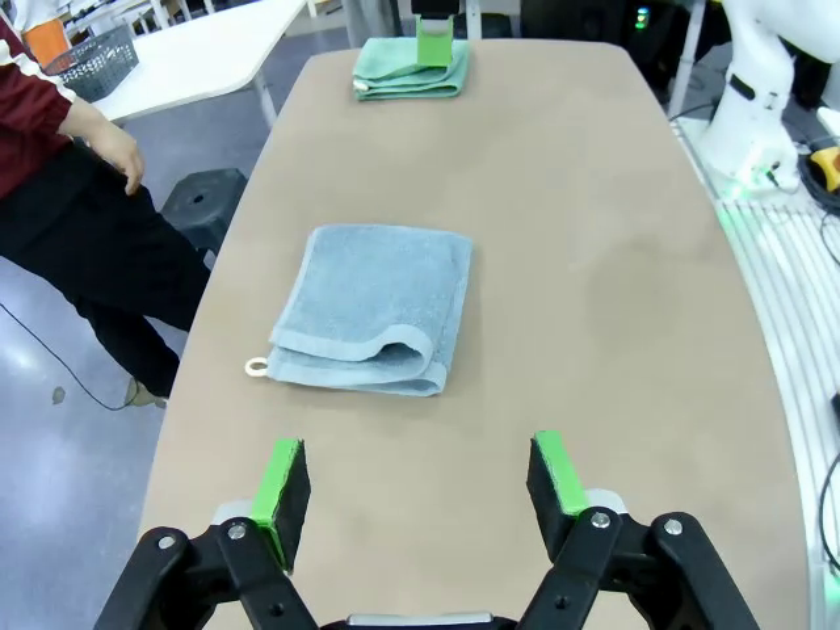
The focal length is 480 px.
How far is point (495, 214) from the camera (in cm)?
51.5
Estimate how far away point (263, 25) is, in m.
0.987
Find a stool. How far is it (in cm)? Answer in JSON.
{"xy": [200, 209], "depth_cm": 130.1}
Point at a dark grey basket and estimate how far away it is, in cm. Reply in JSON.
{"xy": [92, 68], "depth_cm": 96.4}
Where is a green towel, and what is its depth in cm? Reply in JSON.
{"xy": [386, 72], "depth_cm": 67.1}
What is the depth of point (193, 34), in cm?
105.5
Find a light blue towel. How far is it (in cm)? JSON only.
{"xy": [369, 322], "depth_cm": 45.0}
